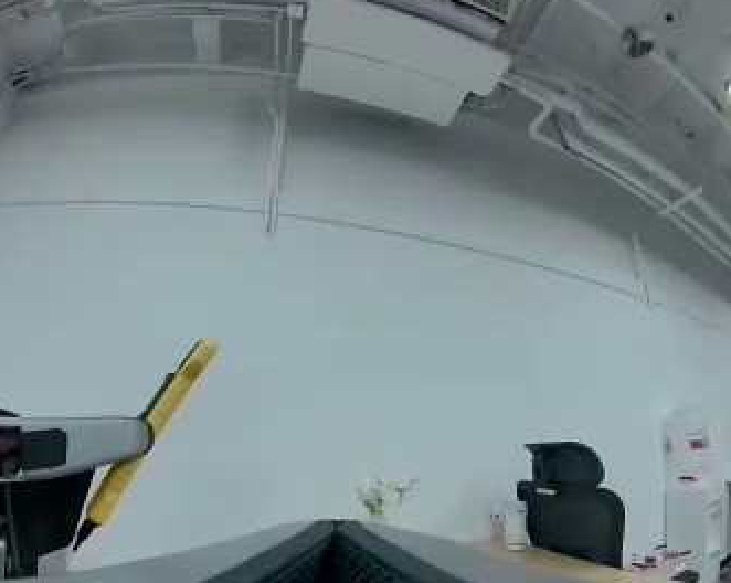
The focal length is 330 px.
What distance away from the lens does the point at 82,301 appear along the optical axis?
3.631 feet

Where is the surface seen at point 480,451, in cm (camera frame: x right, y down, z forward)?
(49.3, 65.2, 124.9)

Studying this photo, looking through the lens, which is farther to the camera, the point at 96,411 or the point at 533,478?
the point at 533,478

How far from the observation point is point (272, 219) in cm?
147.9

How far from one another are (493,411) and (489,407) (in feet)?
0.099

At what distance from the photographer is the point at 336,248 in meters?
1.511

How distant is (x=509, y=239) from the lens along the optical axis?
73.50 inches

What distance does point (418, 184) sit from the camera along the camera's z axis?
1.860 metres

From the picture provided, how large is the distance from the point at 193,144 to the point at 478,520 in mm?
2230

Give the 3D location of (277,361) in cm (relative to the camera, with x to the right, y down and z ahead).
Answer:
(-33.4, 25.6, 120.4)

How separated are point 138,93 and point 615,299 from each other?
128.89 inches

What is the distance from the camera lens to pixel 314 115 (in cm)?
192.8

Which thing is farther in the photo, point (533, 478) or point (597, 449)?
point (597, 449)

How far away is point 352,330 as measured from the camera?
134.2cm

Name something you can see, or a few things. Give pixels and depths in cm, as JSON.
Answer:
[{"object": "knife", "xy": [155, 416], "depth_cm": 18.8}]

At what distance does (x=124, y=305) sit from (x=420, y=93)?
1740 mm

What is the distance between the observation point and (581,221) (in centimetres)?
221.1

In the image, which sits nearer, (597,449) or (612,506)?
(612,506)
